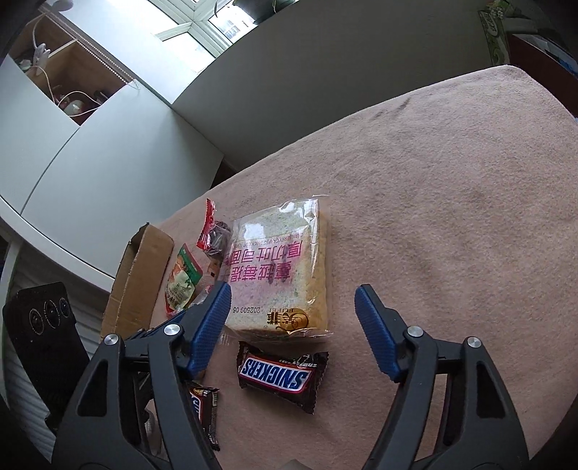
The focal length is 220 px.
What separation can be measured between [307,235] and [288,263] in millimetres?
24

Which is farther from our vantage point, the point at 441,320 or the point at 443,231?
the point at 443,231

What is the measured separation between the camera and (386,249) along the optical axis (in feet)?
0.473

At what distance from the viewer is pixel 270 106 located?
0.666 m

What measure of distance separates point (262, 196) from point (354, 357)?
0.679ft

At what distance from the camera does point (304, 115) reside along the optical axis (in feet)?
2.238

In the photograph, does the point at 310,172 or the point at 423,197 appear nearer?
the point at 423,197

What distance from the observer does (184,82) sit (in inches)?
28.45

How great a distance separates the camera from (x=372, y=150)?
19.7cm

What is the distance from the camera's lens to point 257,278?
151mm

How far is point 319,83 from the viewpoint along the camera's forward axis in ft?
1.895

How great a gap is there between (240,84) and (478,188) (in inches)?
28.14

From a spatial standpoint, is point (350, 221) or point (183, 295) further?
point (183, 295)

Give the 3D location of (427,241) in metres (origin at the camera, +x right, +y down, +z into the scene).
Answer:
(0.091, 0.009, 0.127)

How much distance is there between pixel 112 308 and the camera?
0.352 metres

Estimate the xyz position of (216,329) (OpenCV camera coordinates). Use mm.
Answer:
(-34, 46, 91)

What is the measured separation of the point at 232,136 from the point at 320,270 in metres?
0.777
